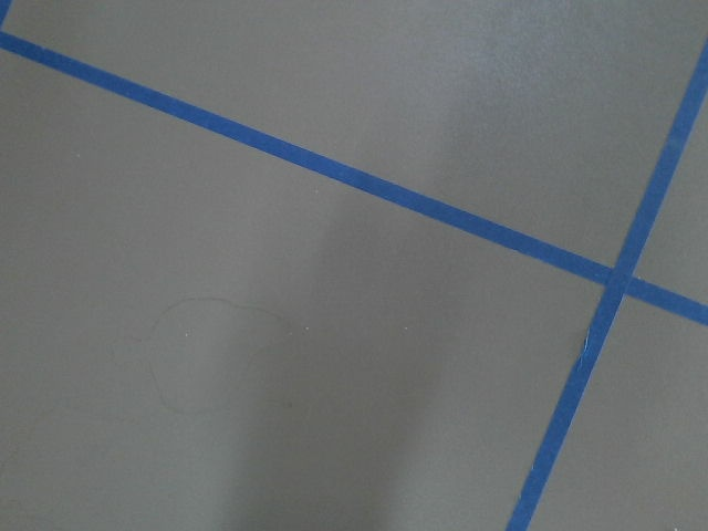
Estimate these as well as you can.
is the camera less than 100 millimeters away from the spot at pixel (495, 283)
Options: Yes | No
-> No
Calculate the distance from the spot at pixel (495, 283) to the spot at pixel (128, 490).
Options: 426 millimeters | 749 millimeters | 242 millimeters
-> 242 millimeters
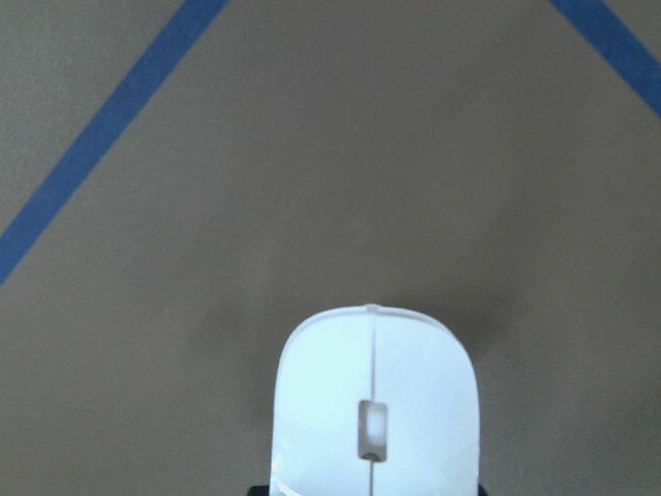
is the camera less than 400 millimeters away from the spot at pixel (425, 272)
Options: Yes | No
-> Yes
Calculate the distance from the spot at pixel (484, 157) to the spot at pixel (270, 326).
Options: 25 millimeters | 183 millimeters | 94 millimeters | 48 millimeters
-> 94 millimeters
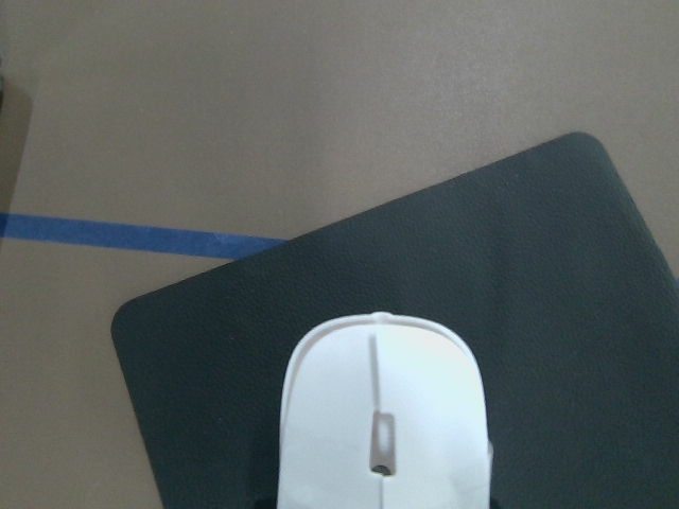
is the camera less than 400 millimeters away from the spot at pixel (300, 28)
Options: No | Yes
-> Yes
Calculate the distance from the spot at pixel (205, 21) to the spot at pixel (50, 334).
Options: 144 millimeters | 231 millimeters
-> 144 millimeters
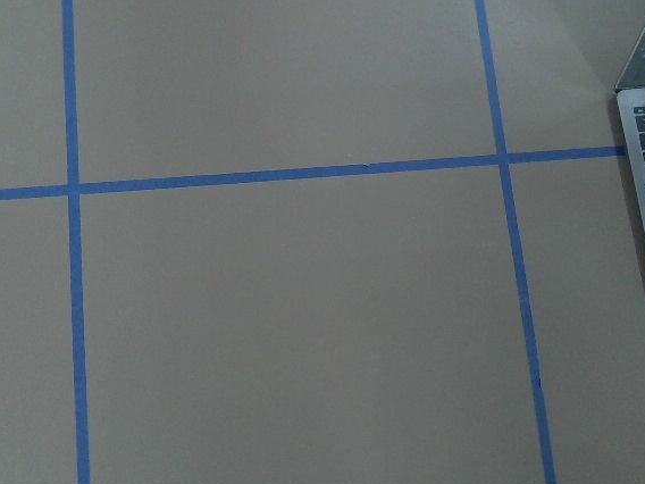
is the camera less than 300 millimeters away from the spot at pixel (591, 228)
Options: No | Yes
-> No
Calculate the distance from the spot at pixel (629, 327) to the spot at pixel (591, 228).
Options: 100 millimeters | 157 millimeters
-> 100 millimeters
